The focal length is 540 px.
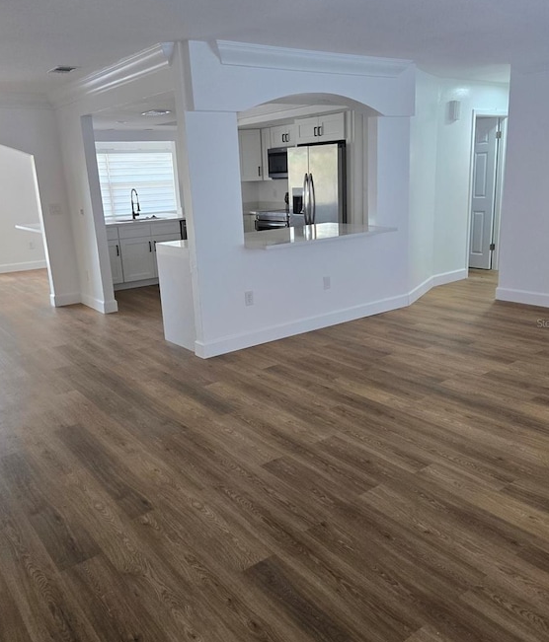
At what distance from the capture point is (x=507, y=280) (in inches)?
232

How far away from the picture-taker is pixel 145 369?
4353mm

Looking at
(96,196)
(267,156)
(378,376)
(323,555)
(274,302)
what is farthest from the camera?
(267,156)

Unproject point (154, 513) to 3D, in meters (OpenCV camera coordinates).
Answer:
(-0.55, 0.88, 2.47)

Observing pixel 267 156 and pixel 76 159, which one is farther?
pixel 267 156

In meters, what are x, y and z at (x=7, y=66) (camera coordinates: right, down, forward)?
(-2.14, -2.04, 4.33)

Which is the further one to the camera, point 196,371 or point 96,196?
point 96,196

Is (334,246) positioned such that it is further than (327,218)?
No

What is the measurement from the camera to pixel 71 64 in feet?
14.4

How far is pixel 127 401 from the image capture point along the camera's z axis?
373 cm

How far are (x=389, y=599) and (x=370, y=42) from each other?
3864 mm

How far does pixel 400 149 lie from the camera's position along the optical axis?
5453 millimetres

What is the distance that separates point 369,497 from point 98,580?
122cm

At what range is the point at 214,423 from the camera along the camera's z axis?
10.9 feet

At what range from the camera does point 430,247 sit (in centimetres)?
647

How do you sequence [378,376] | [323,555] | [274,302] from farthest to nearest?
1. [274,302]
2. [378,376]
3. [323,555]

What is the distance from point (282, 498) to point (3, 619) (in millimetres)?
1207

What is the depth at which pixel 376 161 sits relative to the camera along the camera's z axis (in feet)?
17.4

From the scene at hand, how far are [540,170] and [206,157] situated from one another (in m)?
3.41

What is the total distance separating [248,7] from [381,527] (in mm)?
2838

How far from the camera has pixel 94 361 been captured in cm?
460

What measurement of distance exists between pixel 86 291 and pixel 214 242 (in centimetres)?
297

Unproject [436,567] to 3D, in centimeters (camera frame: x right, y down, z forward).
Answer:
(62, 94, 207)
